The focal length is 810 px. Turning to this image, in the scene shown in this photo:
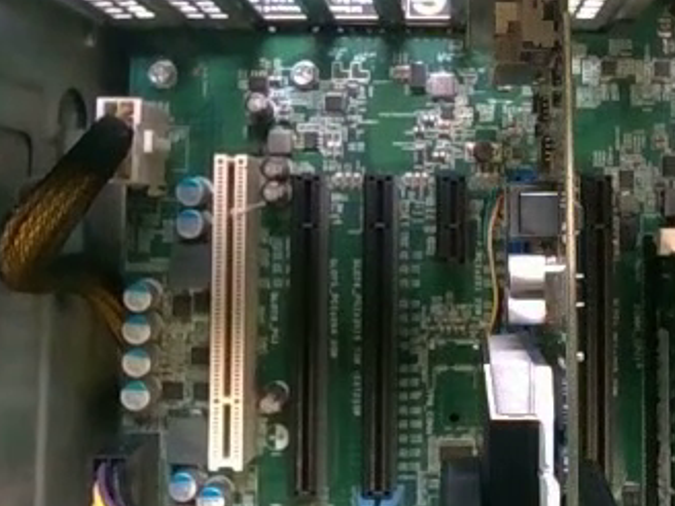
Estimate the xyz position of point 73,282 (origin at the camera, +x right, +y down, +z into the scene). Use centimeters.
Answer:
(-6.8, 0.7, 22.5)

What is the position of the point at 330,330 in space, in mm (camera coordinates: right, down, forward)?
(-2, 22, 239)

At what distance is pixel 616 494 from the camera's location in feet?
0.748

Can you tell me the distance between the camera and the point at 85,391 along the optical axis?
0.241 m

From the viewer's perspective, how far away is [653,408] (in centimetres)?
22.7

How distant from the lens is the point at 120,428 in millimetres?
258

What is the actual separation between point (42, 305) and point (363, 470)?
0.096 metres

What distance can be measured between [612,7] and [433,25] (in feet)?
0.170

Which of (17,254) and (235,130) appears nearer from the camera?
(17,254)

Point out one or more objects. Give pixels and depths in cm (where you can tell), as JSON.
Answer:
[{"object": "motherboard", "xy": [377, 105], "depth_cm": 23.7}, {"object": "gpu", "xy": [513, 414]}]

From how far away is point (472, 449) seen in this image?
236mm

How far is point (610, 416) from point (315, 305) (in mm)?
89

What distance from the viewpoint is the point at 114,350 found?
25.7cm

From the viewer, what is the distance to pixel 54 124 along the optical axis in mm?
222

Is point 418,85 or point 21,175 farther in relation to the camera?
point 418,85

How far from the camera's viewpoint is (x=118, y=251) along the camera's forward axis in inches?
9.71

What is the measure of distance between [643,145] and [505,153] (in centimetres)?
4.1
